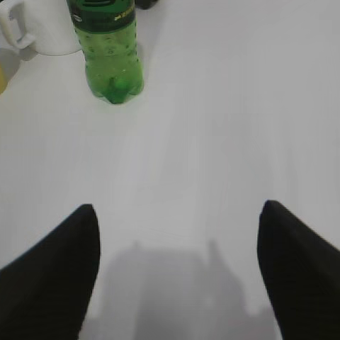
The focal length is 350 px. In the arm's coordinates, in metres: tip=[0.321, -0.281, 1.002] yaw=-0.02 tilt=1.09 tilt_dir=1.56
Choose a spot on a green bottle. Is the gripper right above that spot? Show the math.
Green bottle: pixel (108, 49)
Spot straight below the gripper: (181, 324)
Gap right in the picture ≈ -0.059 m
Gap up in the picture ≈ 0.204 m
Picture right, in the arm's axes = (cos(yaw), sin(yaw)) = (cos(-0.02), sin(-0.02)) = (1.000, -0.020)
Picture up, in the arm's axes = (-sin(yaw), cos(yaw)) = (0.020, 1.000)
Move = gap right * picture right + gap up * picture up = -0.059 * (1.000, -0.020) + 0.204 * (0.020, 1.000) = (-0.055, 0.205) m
New position = tip + move = (0.321, -0.281) + (-0.055, 0.205) = (0.266, -0.076) m
Distance to move = sqrt((-0.055)^2 + 0.205^2) = 0.212 m
Lined up (within 0.02 m)? 0.212 >= 0.02, so no
